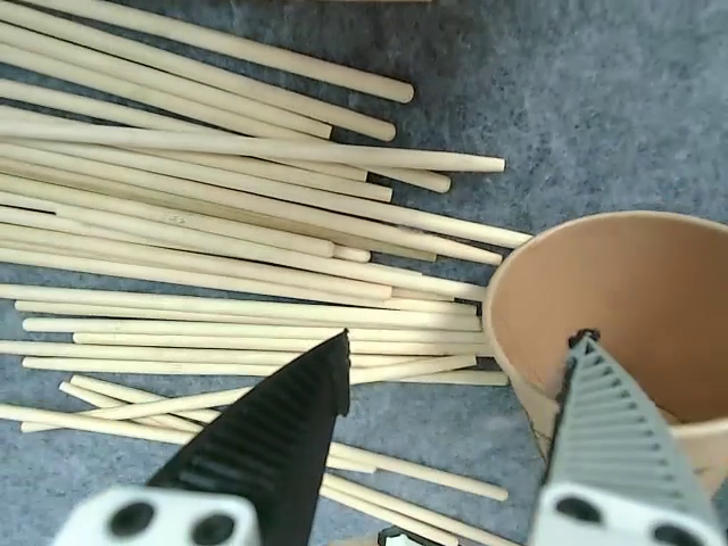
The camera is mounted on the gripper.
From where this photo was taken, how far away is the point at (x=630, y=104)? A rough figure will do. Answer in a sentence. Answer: In this image, the depth of the point at (x=630, y=104) is roughly 15 centimetres.
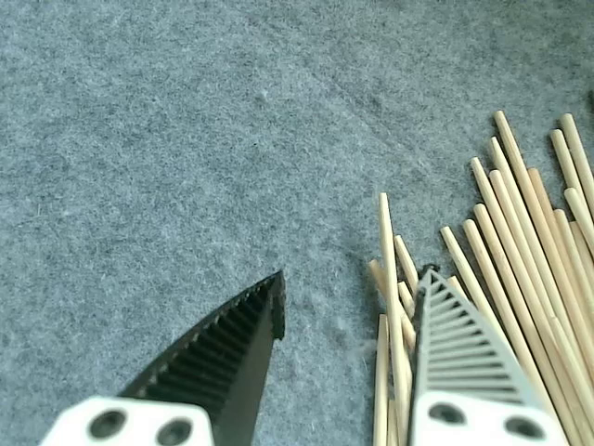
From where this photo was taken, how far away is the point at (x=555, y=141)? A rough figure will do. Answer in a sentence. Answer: In this image, the depth of the point at (x=555, y=141) is roughly 22 centimetres.
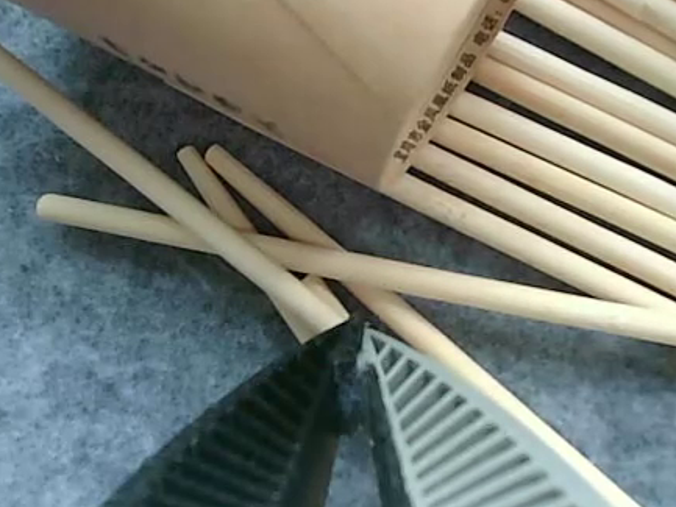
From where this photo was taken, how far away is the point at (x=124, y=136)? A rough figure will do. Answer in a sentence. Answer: In this image, the depth of the point at (x=124, y=136) is roughly 15 centimetres.
